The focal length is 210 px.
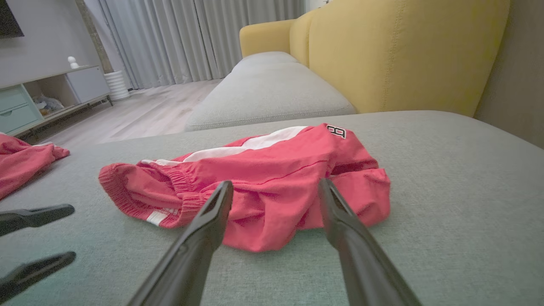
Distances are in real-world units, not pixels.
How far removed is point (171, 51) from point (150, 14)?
54.5cm

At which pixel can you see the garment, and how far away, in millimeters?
(264, 178), 199 millimeters

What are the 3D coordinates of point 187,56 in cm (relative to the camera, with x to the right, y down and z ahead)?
(-137.2, -184.9, 337.4)

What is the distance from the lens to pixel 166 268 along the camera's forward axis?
63 millimetres

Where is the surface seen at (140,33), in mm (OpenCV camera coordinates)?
(-2050, -2125, 3182)

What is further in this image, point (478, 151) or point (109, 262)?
point (478, 151)

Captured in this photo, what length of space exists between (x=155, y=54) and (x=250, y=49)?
180.5 cm

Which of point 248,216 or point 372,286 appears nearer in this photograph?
point 372,286

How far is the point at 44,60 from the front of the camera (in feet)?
6.972

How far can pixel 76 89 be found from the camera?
2.157 m

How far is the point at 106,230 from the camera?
0.228 meters

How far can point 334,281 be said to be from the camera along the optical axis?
16.4 cm

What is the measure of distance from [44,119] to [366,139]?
2663 millimetres

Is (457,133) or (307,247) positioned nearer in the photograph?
(307,247)

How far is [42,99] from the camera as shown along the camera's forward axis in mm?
1984

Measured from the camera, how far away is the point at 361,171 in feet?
0.673

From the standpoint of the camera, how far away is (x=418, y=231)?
0.188 metres

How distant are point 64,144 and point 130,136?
1.962ft
